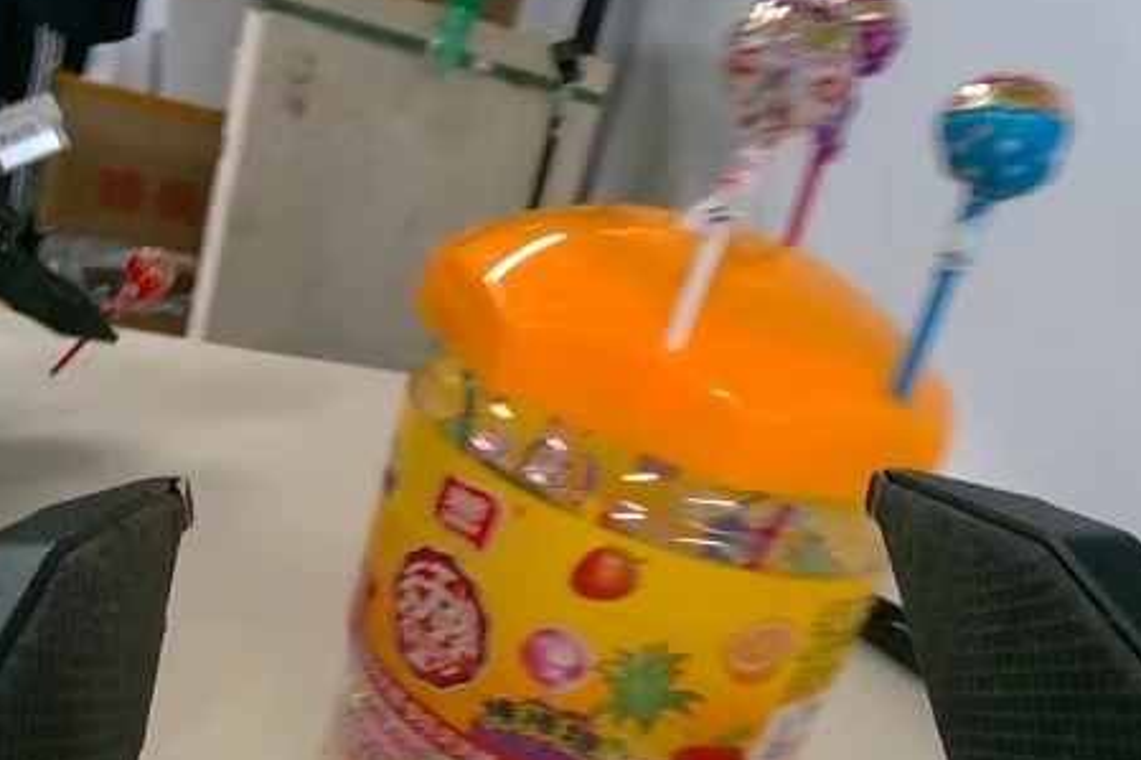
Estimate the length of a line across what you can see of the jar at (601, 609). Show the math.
Real size ≈ 13.0 cm
Edge pixels: (364, 559), (844, 661)
Size in pixels = √((844 - 364)² + (661 - 559)²) = 491 px
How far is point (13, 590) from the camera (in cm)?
7.1
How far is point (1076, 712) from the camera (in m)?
0.069
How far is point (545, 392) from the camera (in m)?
0.226
